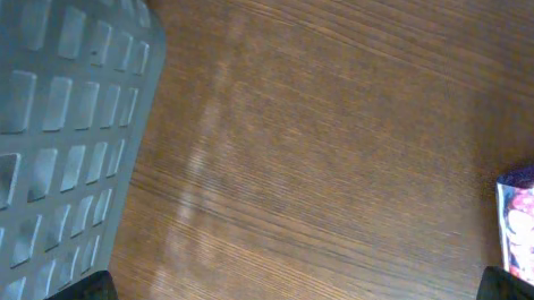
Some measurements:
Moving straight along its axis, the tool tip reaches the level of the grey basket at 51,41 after 100 mm.
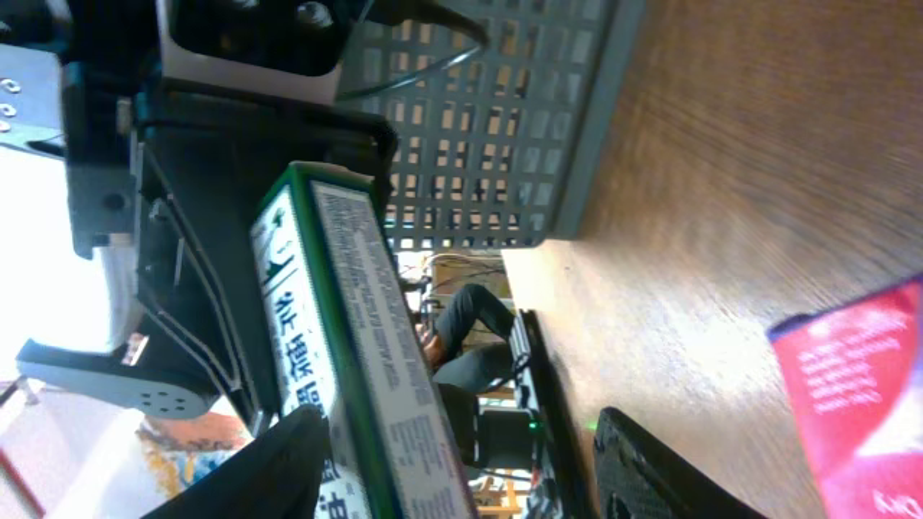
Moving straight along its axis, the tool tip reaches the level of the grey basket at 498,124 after 389 mm.
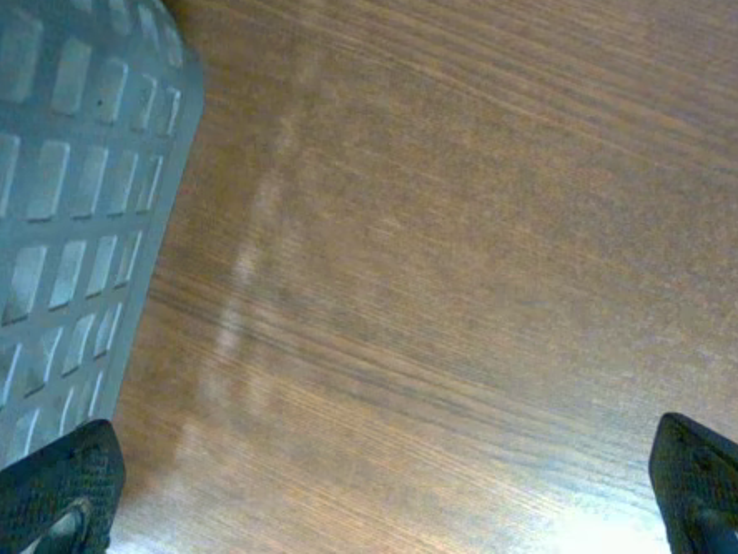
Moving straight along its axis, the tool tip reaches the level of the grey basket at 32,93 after 94 mm.
